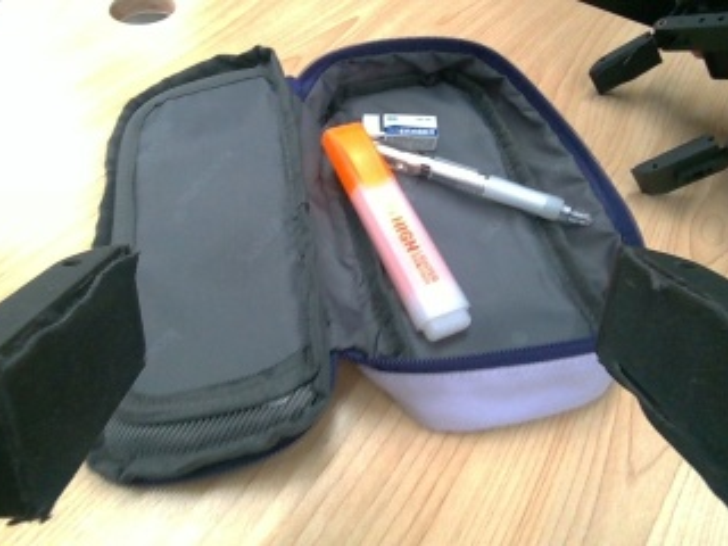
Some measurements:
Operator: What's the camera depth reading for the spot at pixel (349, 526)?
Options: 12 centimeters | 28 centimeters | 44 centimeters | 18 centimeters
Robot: 18 centimeters
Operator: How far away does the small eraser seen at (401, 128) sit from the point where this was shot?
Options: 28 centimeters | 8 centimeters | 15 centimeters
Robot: 28 centimeters
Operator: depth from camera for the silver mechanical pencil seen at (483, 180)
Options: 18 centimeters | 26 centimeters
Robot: 26 centimeters
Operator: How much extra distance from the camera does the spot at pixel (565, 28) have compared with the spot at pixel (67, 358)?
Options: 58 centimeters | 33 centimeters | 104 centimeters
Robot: 33 centimeters
